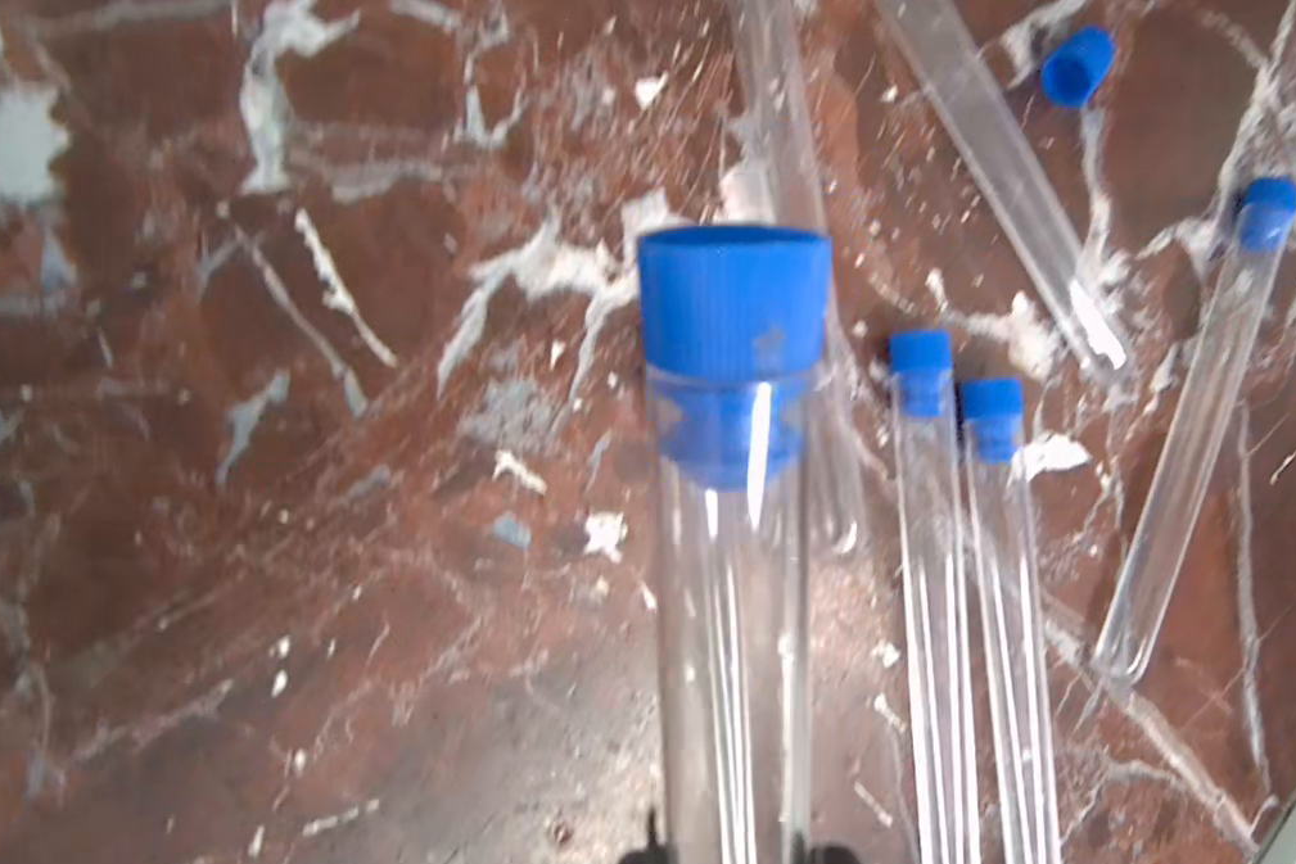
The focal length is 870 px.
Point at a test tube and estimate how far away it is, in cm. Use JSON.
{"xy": [1267, 209], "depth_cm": 27.7}
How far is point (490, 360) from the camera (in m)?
0.182
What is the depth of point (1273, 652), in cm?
28.9
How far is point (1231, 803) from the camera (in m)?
0.278
